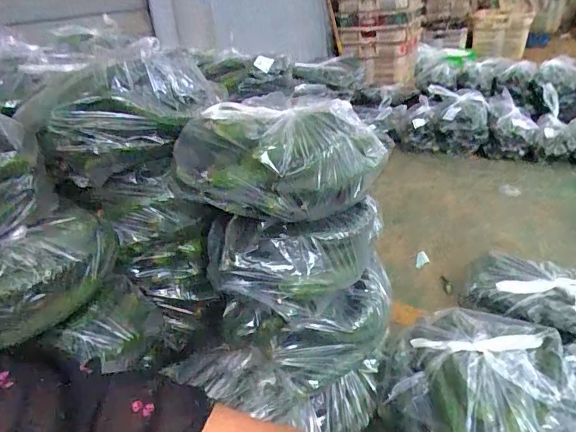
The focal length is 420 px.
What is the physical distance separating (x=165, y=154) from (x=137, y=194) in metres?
0.08

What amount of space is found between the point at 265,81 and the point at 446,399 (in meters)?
1.14

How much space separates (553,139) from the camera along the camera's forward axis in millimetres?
1717

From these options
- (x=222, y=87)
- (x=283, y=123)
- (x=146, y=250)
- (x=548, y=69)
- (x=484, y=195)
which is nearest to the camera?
(x=283, y=123)

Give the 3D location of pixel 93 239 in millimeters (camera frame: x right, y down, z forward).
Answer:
(-274, 33, 587)

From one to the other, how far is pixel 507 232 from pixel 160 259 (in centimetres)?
108.0

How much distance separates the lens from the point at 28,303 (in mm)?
497

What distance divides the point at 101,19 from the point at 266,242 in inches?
35.12

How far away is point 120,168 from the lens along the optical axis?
2.064 feet

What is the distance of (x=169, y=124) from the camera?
653 millimetres

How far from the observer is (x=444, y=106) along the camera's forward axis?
1.88m

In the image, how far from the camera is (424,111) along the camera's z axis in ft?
6.49

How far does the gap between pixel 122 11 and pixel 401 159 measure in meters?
1.28

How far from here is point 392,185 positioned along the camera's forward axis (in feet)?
4.92

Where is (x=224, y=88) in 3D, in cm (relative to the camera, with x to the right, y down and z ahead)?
(-20.9, -41.6, 136.2)

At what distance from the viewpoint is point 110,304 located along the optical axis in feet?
1.98

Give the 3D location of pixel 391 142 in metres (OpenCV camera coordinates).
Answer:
(0.495, -0.355, 2.006)

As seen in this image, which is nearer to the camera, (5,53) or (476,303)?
(5,53)

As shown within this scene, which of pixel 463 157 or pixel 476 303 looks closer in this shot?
pixel 476 303

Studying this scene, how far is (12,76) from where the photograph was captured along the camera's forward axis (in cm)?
73.7

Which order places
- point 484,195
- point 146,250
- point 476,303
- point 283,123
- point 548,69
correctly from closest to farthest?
point 283,123, point 146,250, point 476,303, point 484,195, point 548,69

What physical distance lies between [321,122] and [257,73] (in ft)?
2.68

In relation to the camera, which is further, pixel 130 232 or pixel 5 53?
pixel 5 53
